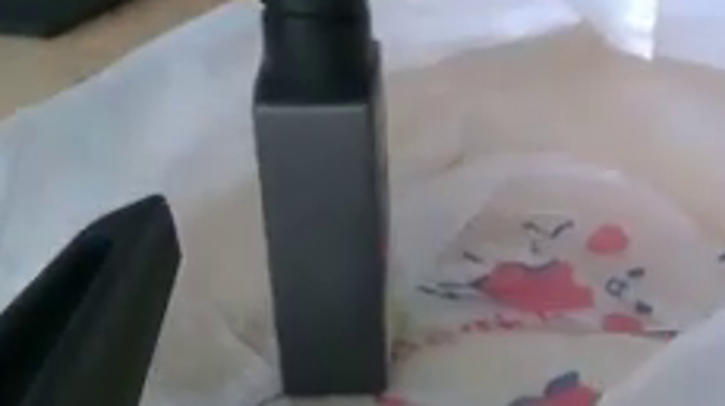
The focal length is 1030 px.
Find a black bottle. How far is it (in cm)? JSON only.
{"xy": [319, 146], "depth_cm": 28.8}
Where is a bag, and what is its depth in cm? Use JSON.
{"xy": [691, 95], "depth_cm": 36.1}
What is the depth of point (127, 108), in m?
0.321
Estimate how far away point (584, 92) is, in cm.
37.9
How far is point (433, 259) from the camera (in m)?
0.374
